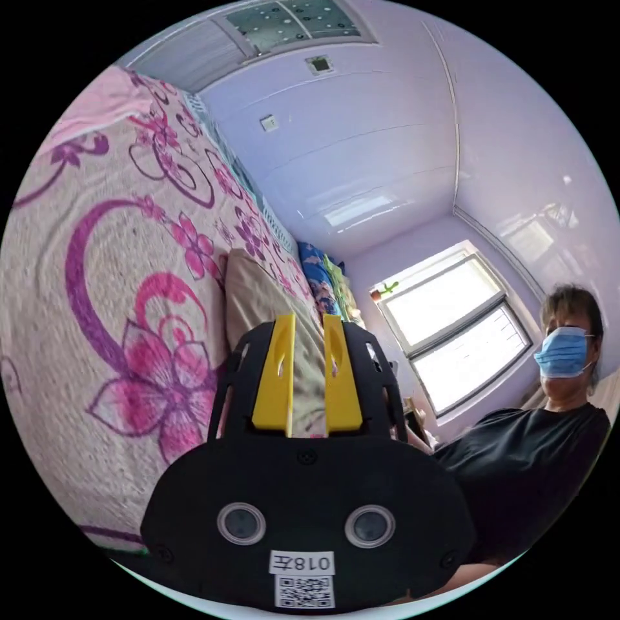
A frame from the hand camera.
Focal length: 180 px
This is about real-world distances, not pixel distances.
distance between the point at (312, 296) and the point at (188, 214)	1.01 m
measured distance the point at (352, 275) to the point at (392, 315)	0.62 m
d(the point at (301, 205), the point at (360, 385))	1.65 m
range to the point at (188, 214)	0.23 m
